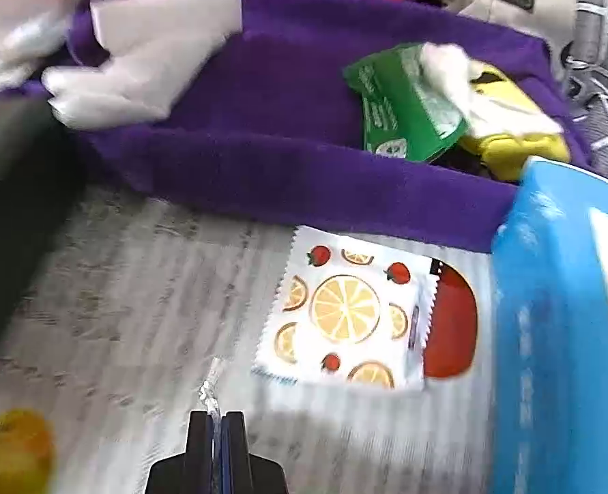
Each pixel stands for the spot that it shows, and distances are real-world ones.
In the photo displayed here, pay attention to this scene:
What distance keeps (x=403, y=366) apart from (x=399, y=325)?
16 mm

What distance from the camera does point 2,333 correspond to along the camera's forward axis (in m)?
0.139

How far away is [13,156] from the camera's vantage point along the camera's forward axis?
135 millimetres

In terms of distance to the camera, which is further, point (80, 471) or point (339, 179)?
point (339, 179)

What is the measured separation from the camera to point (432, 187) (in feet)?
0.537

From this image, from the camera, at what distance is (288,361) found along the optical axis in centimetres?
14.9

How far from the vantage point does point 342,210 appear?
6.94 inches

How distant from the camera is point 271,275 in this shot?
0.558ft

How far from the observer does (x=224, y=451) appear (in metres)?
0.094

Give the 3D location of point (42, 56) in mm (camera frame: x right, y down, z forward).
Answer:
(-224, -188, 304)

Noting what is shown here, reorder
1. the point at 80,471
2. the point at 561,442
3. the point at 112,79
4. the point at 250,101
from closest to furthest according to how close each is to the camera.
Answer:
the point at 561,442 → the point at 80,471 → the point at 112,79 → the point at 250,101

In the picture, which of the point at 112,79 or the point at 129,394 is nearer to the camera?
the point at 129,394

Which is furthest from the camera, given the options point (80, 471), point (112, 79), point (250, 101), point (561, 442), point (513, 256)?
point (250, 101)

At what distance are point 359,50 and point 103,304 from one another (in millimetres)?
244

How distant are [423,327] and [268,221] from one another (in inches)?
3.12

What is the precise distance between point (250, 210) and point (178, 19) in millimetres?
127

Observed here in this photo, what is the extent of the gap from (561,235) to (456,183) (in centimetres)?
5.3

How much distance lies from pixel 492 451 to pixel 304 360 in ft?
0.265

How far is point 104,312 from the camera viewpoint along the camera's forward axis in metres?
0.157

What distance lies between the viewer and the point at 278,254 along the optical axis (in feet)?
0.578

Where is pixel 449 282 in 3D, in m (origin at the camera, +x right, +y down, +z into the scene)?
(0.063, 0.013, 0.173)

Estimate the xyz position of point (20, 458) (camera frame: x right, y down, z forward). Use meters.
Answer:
(-0.105, 0.078, 0.116)

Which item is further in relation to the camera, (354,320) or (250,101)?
(250,101)
